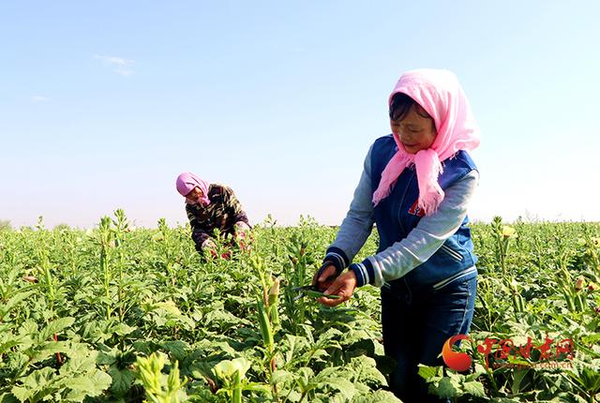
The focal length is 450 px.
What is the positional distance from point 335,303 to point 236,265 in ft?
9.22

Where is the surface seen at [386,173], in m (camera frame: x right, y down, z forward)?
(0.45, -0.14, 2.35)

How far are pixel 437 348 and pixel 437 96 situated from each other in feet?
4.20

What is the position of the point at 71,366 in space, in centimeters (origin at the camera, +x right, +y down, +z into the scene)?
(-102, 74, 203)

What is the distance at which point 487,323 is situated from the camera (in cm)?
289

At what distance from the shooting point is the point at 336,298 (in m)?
1.98

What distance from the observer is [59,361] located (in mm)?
2521

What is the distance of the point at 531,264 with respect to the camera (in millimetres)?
5441

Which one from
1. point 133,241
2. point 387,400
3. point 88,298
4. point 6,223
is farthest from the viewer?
point 6,223

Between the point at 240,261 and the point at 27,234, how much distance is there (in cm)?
736

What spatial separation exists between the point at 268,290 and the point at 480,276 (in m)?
3.80

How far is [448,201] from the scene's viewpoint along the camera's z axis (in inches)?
85.6

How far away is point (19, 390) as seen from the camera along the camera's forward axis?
1.84m

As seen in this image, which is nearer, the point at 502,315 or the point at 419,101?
the point at 419,101

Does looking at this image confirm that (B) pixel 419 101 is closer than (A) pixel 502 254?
Yes

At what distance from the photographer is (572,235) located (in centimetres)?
1116

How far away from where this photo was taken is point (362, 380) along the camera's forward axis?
2002mm

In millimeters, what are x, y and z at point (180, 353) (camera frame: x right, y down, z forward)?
(-571, 728, 2166)

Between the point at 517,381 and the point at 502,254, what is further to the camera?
the point at 502,254

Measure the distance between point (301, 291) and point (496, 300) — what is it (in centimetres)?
147

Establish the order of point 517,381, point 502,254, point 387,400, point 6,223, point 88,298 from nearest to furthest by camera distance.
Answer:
point 387,400, point 517,381, point 88,298, point 502,254, point 6,223

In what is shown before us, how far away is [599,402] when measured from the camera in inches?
74.4

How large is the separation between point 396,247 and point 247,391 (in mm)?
927
